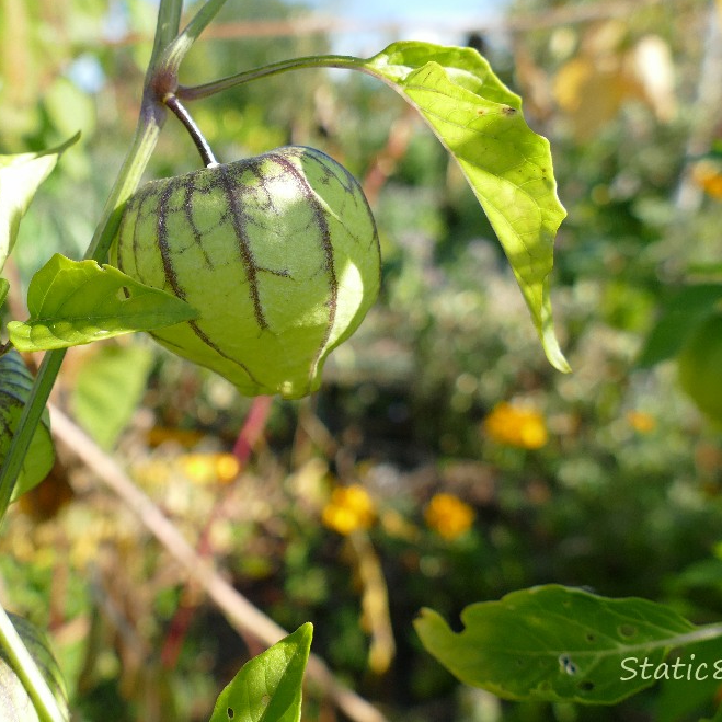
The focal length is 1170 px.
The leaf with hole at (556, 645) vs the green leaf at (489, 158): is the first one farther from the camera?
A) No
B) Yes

B)

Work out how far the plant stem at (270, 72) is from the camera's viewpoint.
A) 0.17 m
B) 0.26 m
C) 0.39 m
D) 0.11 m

A)

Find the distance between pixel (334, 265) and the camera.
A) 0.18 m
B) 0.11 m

A)

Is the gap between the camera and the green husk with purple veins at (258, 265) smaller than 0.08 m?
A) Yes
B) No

B)

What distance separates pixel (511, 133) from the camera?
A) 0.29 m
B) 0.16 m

B)

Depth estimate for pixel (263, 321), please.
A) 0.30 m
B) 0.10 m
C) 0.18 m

C)

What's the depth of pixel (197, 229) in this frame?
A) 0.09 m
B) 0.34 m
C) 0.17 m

C)

